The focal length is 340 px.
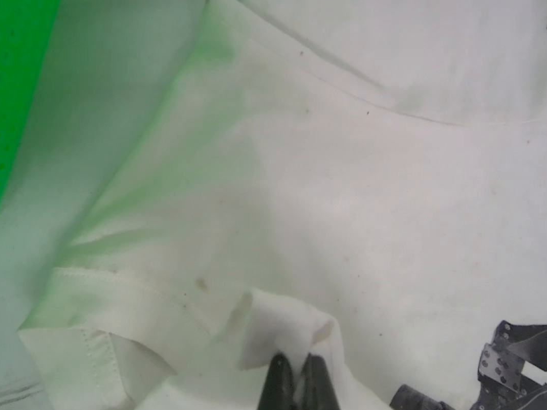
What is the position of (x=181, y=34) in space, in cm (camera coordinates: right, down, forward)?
(-4.4, -7.7, 16.3)

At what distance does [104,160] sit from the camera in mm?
164

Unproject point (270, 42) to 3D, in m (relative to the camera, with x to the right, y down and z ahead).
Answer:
(-0.001, -0.077, 0.168)

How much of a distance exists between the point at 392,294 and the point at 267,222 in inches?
3.04

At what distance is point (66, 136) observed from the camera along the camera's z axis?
162 mm

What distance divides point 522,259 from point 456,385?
0.253 feet

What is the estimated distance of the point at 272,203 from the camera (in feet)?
0.573

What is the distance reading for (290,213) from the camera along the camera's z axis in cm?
17.6

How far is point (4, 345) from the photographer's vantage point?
16.6cm

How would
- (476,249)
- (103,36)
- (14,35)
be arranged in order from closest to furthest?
(14,35), (103,36), (476,249)

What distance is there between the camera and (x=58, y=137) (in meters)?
0.161

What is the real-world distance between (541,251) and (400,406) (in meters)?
0.116

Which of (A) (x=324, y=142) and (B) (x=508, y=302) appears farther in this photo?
(B) (x=508, y=302)

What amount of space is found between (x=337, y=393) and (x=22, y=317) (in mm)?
146

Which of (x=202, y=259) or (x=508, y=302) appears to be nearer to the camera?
(x=202, y=259)

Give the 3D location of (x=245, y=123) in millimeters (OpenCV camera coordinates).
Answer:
(-13, -38, 170)

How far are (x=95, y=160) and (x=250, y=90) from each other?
0.260 ft

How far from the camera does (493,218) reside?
0.190 metres

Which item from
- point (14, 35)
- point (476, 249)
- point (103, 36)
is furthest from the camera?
point (476, 249)

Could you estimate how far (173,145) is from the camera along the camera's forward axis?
167mm

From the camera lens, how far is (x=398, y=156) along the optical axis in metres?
0.180

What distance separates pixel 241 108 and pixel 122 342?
0.115 metres

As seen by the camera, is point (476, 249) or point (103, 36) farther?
point (476, 249)
